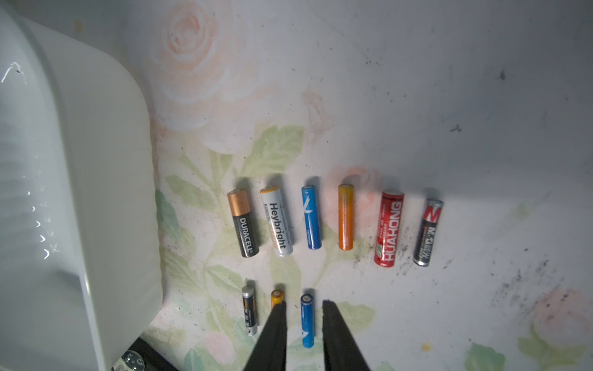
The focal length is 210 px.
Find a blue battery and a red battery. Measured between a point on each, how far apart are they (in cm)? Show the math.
Blue battery: pixel (309, 197), depth ≈ 14.3 cm
Red battery: pixel (392, 197), depth ≈ 13.1 cm
Offset in the image plane ≈ 5.1 cm
Depth offset = 14.3 − 13.1 = 1.2 cm
Total distance = √(offset in the image plane² + depth offset²) = √(5.1² + 1.2²) = 5.2 cm
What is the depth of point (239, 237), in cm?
15.7
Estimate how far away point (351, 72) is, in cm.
12.8
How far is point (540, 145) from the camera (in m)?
0.119
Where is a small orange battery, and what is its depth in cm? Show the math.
Location: (346, 188)
Edges: (346, 184), (346, 250)
Apparent span = 250 − 184 = 66 px
Real span ≈ 4.5 cm
Depth = focal length × real span ÷ apparent span = 210 × 4.5 ÷ 66 = 14.3 cm
